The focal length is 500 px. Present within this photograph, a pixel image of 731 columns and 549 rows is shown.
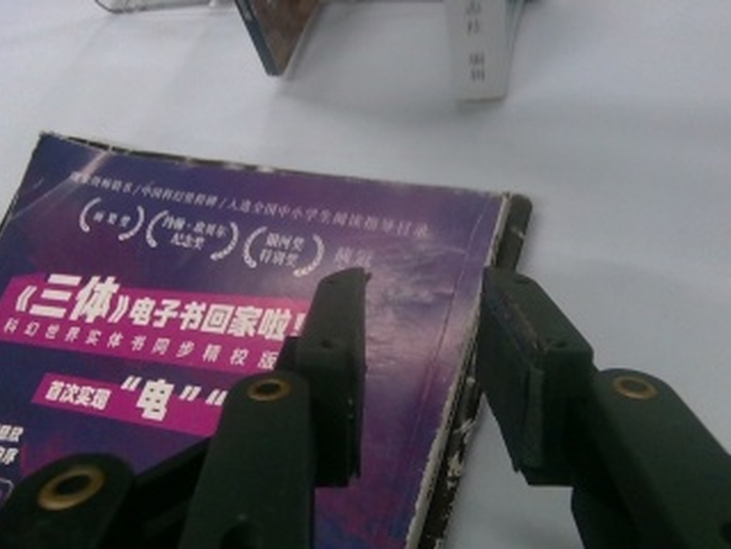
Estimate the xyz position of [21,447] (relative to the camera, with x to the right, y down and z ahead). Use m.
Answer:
(-0.106, 0.053, 0.154)

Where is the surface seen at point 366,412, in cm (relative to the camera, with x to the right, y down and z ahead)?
(0.0, 3.7, 13.2)

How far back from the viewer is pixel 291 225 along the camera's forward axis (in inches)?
6.24

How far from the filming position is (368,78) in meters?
0.19

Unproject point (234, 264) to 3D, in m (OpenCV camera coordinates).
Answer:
(-0.041, -0.003, 0.159)

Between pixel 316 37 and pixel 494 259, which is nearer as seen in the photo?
pixel 494 259

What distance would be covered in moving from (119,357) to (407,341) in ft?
0.30

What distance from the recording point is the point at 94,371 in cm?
15.7

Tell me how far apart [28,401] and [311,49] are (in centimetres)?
16.7

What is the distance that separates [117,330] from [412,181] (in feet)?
0.35

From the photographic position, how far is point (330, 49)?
206 mm

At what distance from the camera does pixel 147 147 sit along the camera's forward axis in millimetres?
218

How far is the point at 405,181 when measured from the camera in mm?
168

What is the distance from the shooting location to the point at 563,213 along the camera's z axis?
14.6 centimetres

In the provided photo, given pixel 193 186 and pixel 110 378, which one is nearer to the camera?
pixel 110 378

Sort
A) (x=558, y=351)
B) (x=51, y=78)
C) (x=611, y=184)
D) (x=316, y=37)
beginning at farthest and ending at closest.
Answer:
(x=51, y=78)
(x=316, y=37)
(x=611, y=184)
(x=558, y=351)

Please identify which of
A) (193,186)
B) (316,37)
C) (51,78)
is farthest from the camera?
(51,78)

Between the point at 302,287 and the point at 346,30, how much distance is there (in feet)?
0.40

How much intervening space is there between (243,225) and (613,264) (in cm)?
11.3

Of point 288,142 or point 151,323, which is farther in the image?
point 288,142

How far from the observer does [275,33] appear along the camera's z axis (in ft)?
0.60

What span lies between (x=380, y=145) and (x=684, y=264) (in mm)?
103

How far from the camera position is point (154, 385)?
0.15 metres
